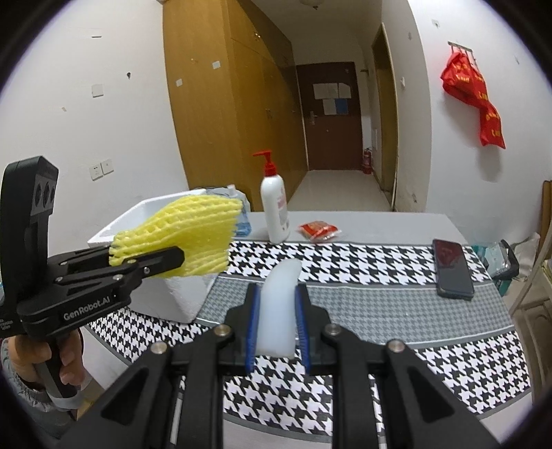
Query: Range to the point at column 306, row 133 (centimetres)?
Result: It's about 350.2 centimetres away.
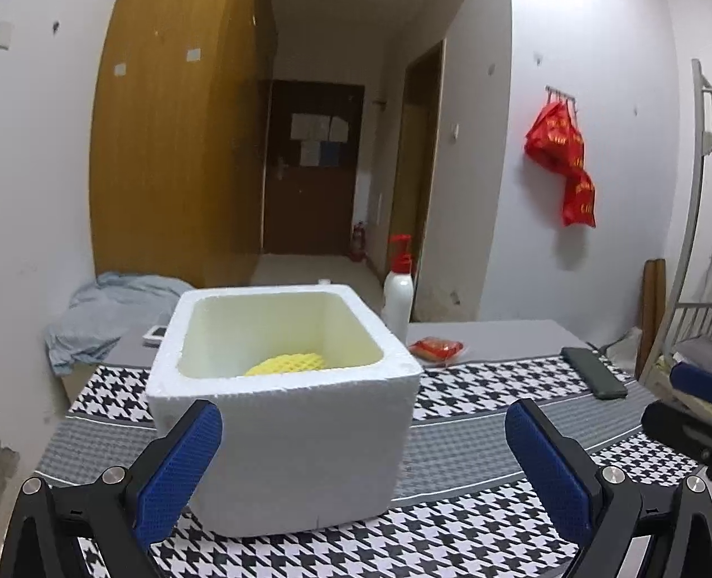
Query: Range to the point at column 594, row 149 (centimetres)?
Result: It's about 137.0 centimetres away.
